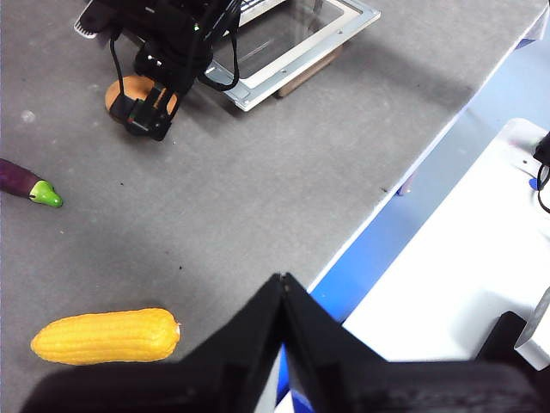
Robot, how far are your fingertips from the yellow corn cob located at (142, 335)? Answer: The yellow corn cob located at (142, 335) is 275 mm away.
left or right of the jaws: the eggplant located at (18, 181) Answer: The answer is left.
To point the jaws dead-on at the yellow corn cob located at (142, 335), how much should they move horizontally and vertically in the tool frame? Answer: The alignment correction needed for the yellow corn cob located at (142, 335) in gripper coordinates is 126 mm left and 160 mm down.
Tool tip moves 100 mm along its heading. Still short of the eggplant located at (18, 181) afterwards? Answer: yes
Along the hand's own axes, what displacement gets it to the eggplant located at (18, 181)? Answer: Measured from the fingertips in the gripper frame, the eggplant located at (18, 181) lies 296 mm left, 56 mm down and 317 mm forward.
